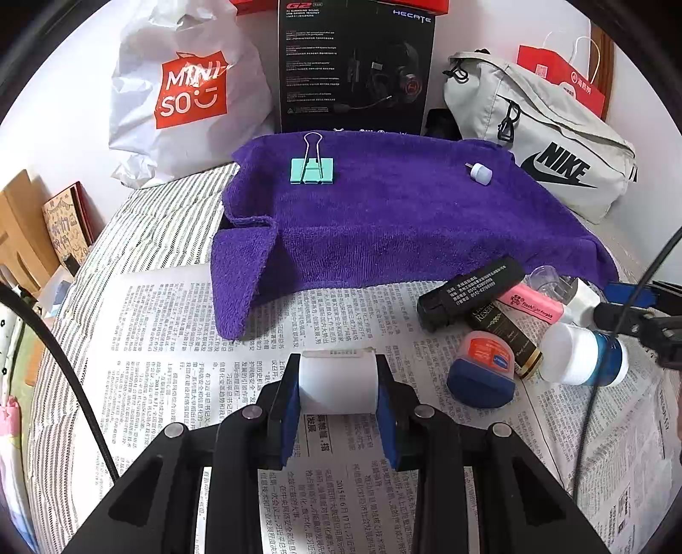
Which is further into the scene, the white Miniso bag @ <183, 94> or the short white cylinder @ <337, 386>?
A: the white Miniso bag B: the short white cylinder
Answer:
A
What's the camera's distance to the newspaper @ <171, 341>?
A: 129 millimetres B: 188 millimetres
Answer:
A
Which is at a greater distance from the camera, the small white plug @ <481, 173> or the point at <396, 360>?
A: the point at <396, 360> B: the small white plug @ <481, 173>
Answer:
B
